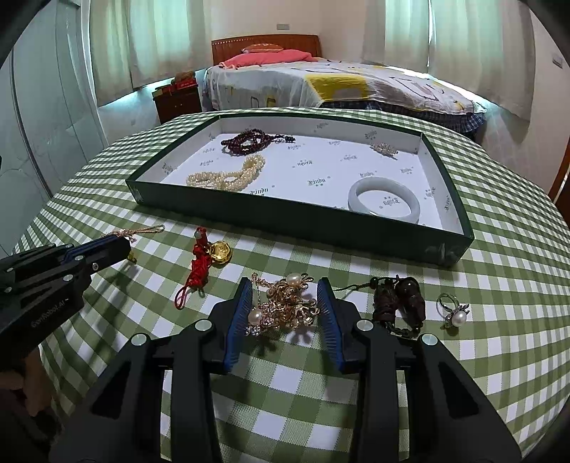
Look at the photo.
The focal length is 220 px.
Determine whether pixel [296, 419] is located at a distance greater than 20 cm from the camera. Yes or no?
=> no
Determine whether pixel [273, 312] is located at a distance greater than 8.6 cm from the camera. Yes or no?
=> yes
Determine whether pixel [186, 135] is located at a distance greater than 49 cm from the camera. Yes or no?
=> no
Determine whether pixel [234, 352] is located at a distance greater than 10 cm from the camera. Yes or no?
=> no
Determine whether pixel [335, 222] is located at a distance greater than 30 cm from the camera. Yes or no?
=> no
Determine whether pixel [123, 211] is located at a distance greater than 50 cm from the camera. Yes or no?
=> no
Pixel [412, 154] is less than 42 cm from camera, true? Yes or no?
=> yes
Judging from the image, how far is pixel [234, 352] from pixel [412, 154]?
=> It's about 32.4 cm.
